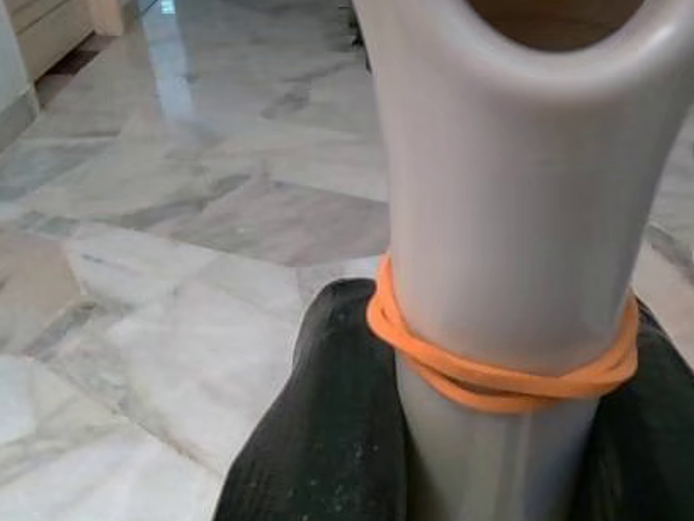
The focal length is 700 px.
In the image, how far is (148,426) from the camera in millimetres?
1091

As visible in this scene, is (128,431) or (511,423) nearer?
(511,423)

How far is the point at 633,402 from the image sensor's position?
7.0 centimetres

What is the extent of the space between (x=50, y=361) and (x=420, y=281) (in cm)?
127.6

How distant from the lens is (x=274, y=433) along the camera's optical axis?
6.4 centimetres

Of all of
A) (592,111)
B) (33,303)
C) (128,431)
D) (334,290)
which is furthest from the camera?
(33,303)

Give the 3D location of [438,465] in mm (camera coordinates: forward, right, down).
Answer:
(68, 9, 20)

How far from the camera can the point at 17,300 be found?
136.1cm

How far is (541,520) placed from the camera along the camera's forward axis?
0.240 feet

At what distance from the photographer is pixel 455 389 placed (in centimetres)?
6.1

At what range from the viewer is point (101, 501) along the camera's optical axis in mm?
988

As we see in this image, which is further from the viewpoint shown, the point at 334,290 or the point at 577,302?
the point at 334,290

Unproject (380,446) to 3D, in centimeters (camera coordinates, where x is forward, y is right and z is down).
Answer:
(6.1, 0.3, 1.6)

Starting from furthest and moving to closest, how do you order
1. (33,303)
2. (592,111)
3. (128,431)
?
(33,303) → (128,431) → (592,111)

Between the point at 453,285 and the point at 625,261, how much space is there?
0.60 inches

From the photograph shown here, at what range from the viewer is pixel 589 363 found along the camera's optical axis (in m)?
0.06

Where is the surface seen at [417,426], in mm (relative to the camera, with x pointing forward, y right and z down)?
(66, 7, 16)

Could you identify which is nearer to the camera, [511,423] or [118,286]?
[511,423]

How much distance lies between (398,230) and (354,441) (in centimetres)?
1.9

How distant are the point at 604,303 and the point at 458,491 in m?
0.03

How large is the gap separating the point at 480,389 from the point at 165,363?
1195 mm

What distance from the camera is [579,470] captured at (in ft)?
0.24
